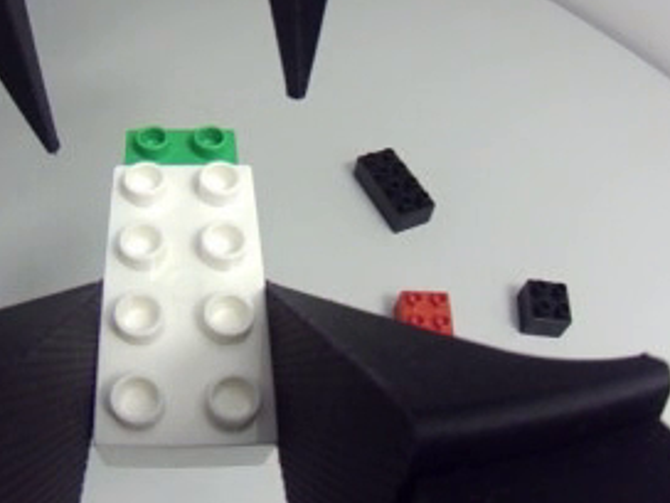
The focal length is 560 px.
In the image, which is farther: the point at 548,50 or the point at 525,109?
the point at 548,50

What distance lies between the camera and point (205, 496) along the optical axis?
0.27 meters

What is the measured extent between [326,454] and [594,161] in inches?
19.38

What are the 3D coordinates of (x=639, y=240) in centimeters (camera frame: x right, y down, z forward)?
(26.2, 0.3, 42.9)

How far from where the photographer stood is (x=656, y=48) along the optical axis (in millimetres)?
632

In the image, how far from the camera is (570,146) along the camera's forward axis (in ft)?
1.62

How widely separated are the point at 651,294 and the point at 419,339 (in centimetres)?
40.5

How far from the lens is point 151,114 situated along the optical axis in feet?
1.45

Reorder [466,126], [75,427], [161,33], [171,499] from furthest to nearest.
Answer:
1. [161,33]
2. [466,126]
3. [171,499]
4. [75,427]

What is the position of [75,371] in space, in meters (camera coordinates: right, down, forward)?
(-0.039, 0.020, 0.080)

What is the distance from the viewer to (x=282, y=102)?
1.557 ft

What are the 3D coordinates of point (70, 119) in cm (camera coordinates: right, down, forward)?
(-22.1, -10.8, 42.5)

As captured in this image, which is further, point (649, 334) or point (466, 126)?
point (466, 126)

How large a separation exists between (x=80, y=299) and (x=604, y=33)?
79.0 cm

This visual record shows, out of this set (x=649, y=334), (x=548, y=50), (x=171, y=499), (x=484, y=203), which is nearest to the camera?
(x=171, y=499)

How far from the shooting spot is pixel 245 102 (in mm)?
468

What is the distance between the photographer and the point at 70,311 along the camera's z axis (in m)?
0.08

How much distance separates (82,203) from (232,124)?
14.3 centimetres

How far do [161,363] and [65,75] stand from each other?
46.3cm

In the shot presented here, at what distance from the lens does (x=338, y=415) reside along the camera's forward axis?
0.07 meters

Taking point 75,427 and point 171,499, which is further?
point 171,499

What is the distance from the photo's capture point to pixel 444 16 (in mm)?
626

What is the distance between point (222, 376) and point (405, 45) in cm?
53.4
